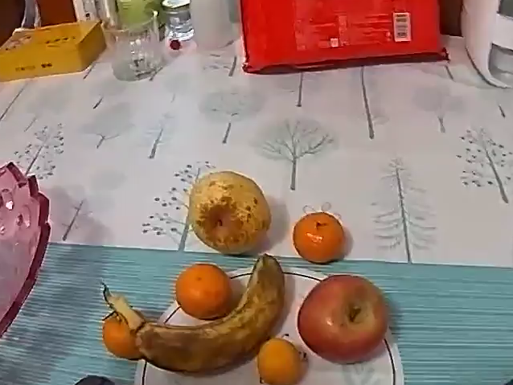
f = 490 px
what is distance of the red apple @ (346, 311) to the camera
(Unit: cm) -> 33.9 centimeters
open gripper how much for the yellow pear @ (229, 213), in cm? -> 6.8 centimeters
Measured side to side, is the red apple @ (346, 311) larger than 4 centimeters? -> yep
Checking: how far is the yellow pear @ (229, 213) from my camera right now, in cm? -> 39.9 centimeters
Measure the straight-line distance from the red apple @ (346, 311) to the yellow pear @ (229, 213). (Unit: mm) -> 131 millimeters
